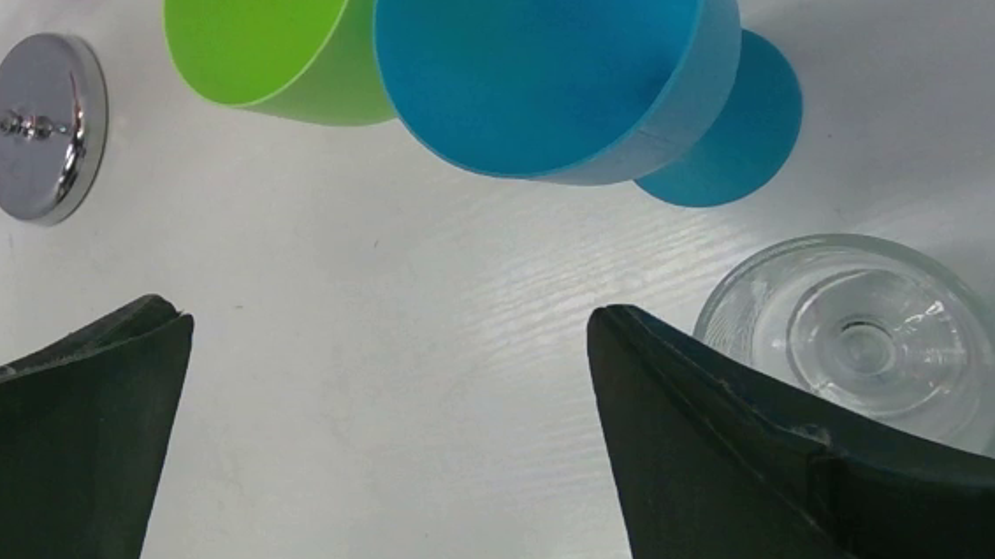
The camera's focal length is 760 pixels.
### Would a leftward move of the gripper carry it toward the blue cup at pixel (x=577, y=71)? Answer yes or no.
no

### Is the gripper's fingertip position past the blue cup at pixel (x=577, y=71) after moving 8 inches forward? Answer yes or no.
yes

